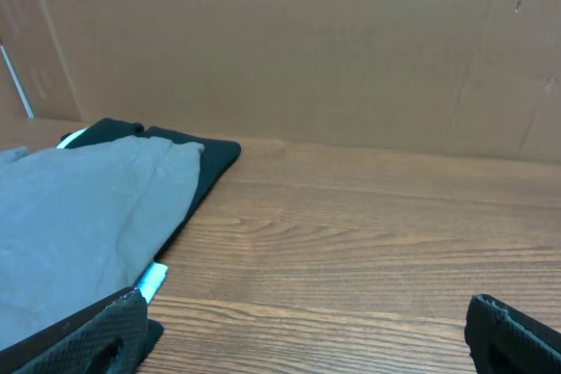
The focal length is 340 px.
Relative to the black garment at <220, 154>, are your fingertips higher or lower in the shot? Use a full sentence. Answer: The fingertips are lower in the shot.
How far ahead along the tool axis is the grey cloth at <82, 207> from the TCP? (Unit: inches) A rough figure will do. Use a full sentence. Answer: Along the gripper's pointing direction, the grey cloth at <82, 207> lies ahead of the fingertips by 8in.
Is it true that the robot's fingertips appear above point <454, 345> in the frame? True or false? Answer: True.
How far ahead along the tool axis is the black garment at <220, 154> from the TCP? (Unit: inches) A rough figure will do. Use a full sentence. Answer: Along the gripper's pointing direction, the black garment at <220, 154> lies ahead of the fingertips by 16in.
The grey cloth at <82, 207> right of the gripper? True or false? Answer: false
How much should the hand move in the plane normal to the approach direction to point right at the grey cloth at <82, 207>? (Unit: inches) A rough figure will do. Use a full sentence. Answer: The sideways and vertical offset from the gripper's axis to the grey cloth at <82, 207> is 8in left and 3in down.
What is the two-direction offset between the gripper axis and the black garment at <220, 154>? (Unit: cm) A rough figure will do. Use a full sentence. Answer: To center the black garment at <220, 154> on the tool axis, the gripper moves 13cm left and 10cm down.
